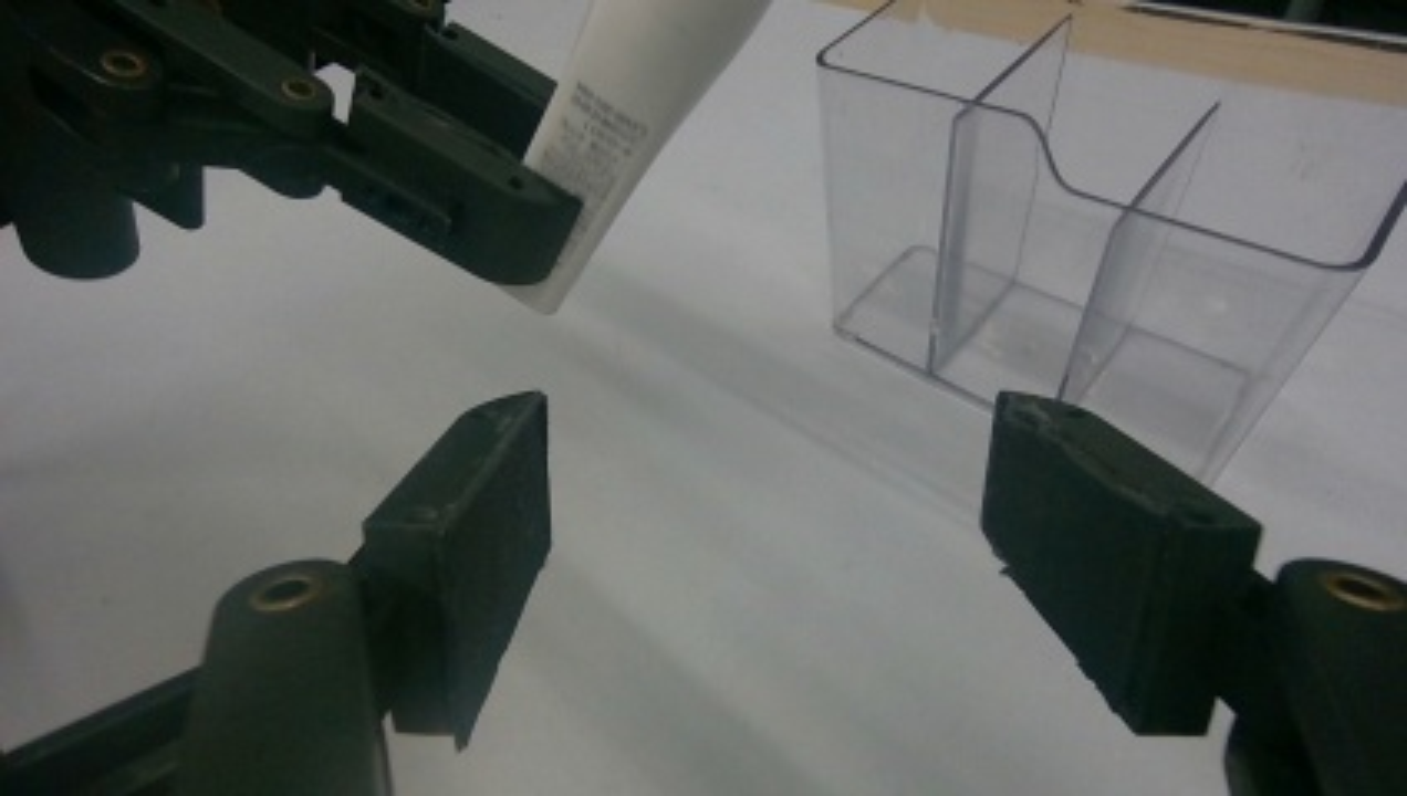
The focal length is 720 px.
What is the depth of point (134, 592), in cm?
23.9
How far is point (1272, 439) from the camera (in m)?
0.209
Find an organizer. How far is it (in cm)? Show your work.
Pixel: (1110, 220)
Opposite edges: (828, 168), (1338, 304)
Size in the image = √((1338 − 828)² + (304 − 168)²) = 528 px
True size ≈ 12.2 cm
Distance = focal length × true size / size in the image = 720 × 12.2 / 528 = 16.6 cm
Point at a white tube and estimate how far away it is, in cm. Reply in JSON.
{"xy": [658, 44], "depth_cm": 10.4}
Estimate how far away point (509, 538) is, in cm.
8.1
